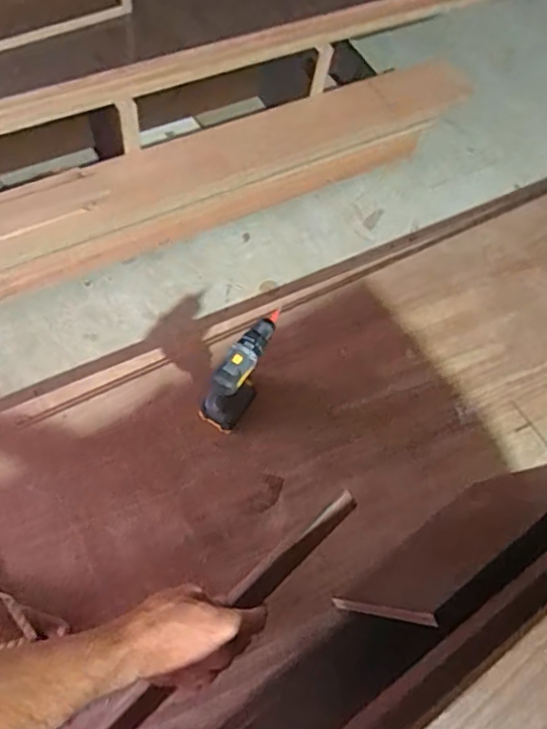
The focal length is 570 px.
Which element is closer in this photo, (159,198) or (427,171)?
(159,198)

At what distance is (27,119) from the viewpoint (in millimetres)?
1115

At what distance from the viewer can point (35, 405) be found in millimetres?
1165

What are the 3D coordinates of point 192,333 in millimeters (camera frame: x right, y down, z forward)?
(-193, -72, 1336)

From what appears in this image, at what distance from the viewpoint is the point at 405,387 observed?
124.5 cm

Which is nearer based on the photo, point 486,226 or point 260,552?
point 260,552

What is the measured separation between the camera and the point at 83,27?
1.170 meters

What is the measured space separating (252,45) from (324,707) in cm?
128.6

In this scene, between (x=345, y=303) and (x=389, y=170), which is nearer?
(x=345, y=303)

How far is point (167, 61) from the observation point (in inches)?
46.01

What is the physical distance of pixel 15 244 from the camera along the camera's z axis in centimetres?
113.5

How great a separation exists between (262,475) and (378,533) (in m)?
0.248

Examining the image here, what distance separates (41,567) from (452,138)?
4.920ft

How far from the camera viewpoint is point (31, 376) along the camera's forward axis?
125.7cm

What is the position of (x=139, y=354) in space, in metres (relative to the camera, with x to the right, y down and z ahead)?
(-0.301, -0.022, 1.257)

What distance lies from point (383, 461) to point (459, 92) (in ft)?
3.526

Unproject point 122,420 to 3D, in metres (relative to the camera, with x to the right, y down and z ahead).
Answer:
(-0.306, 0.115, 1.127)

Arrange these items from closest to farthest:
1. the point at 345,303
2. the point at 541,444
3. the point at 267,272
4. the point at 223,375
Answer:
the point at 223,375, the point at 541,444, the point at 345,303, the point at 267,272

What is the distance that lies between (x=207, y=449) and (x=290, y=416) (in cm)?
18.4

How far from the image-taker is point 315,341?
49.77 inches

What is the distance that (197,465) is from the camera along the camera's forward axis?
1.108m

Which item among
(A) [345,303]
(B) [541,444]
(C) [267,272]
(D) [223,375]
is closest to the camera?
(D) [223,375]

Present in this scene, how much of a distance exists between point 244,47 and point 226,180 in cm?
27.6
